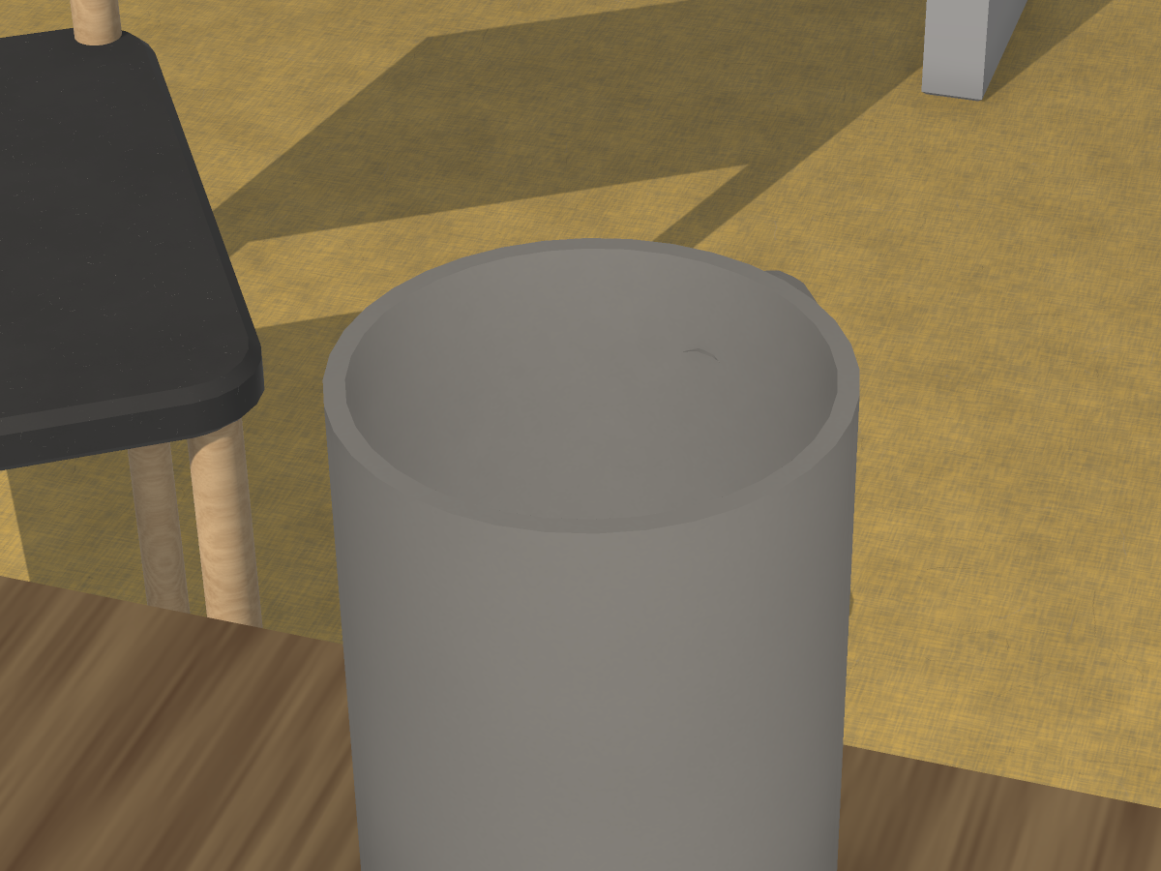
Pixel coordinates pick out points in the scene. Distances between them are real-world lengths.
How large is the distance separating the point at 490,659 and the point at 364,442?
1.28 inches

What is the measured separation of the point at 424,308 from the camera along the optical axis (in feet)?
1.332

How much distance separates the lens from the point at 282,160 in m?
2.520

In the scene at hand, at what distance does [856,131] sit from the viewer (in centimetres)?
254.7

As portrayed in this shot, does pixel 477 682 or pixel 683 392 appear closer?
pixel 477 682

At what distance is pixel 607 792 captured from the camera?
37.9 centimetres

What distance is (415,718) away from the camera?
38.4cm

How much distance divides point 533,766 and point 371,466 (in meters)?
0.046

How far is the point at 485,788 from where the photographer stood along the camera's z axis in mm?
383

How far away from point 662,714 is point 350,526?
48 mm

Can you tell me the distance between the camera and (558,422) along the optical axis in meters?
0.429

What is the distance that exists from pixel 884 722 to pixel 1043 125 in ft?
2.773

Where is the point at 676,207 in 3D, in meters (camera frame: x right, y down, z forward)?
(0.082, -0.195, 2.440)

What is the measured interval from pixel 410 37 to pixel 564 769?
7.809ft

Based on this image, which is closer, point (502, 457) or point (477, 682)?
point (477, 682)

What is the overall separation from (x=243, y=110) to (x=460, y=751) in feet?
7.414

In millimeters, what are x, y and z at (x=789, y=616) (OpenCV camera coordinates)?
(28, 24, 377)

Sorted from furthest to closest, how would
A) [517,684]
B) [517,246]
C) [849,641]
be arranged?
[849,641]
[517,246]
[517,684]

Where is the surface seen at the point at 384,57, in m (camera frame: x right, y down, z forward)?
(-0.184, -0.354, 2.681)

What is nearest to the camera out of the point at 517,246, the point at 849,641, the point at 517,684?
the point at 517,684

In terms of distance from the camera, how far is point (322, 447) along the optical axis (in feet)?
7.056

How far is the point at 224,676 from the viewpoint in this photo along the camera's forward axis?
0.489 m

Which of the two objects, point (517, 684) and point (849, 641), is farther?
point (849, 641)
